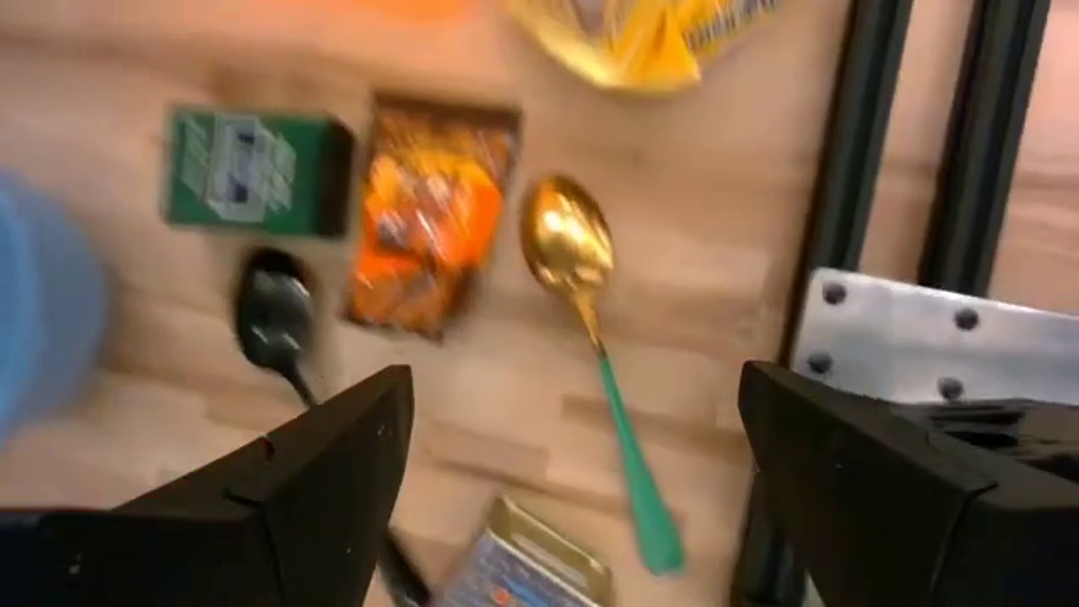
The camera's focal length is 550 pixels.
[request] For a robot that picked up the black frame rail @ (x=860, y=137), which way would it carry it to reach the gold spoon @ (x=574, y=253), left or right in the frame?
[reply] left
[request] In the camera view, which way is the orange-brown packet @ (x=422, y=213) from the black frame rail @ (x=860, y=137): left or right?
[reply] left
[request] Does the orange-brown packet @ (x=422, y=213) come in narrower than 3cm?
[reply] no
